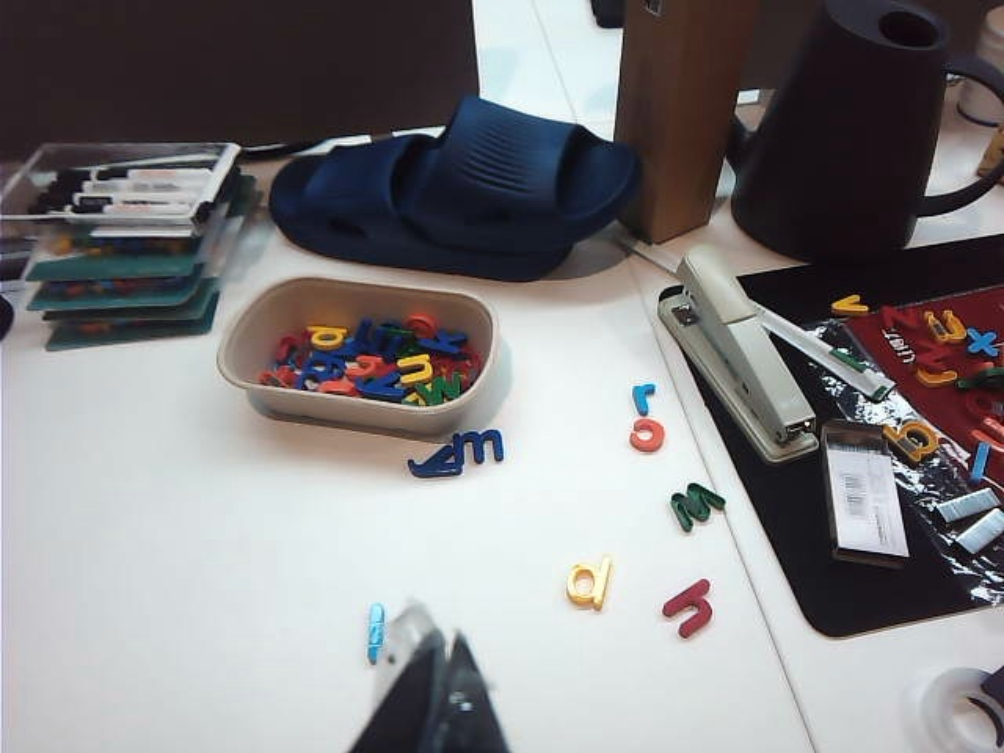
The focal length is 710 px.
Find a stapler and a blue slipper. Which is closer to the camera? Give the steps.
Stapler: pixel (741, 353), depth: about 46.6 cm
Blue slipper: pixel (454, 187), depth: about 54.3 cm
Compare the depths: 46.6 < 54.3
Closer: stapler
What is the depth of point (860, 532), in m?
0.409
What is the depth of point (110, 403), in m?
0.526
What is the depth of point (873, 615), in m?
0.392
